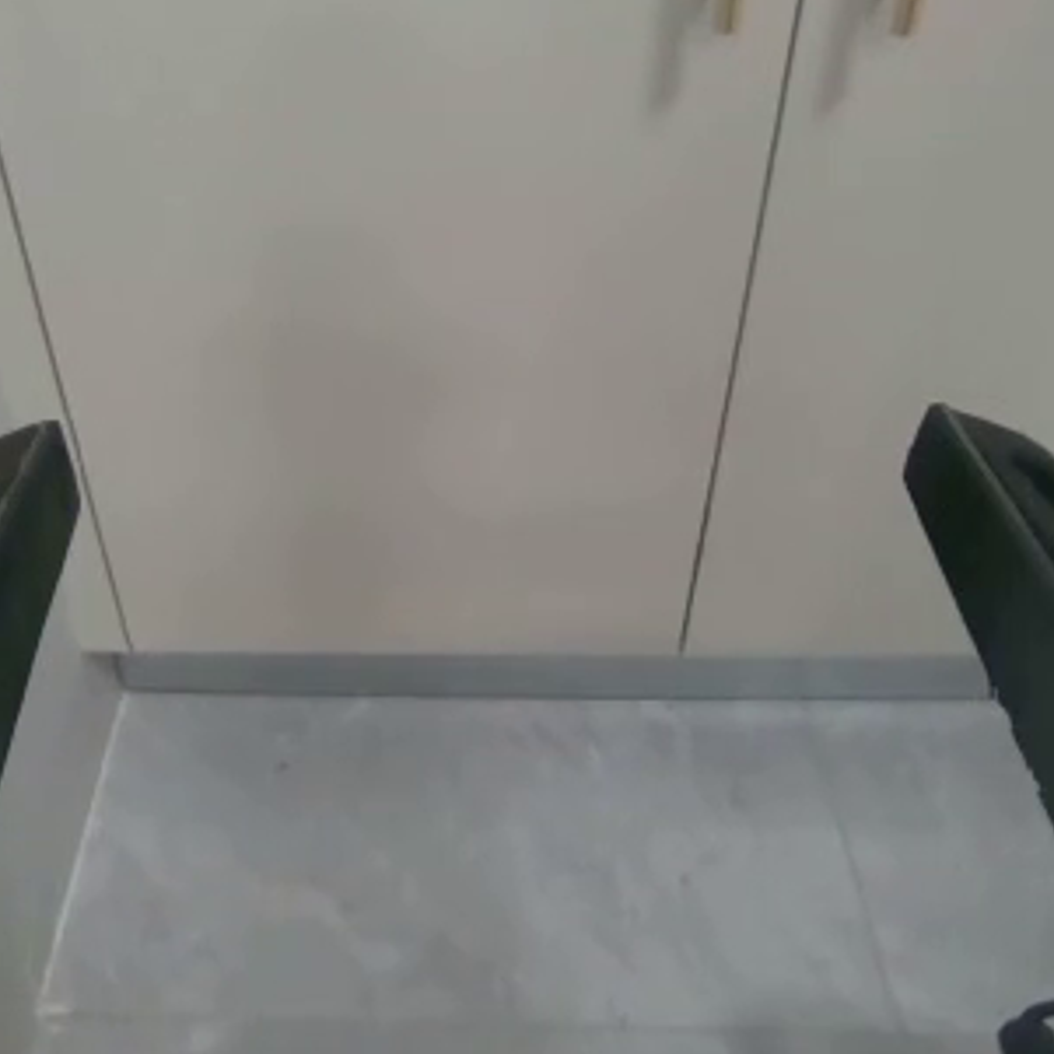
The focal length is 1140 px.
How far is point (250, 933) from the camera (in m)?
0.76
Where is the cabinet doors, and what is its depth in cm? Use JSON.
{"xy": [386, 246], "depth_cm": 60.0}
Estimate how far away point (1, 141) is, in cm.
56.7
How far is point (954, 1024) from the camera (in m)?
0.70
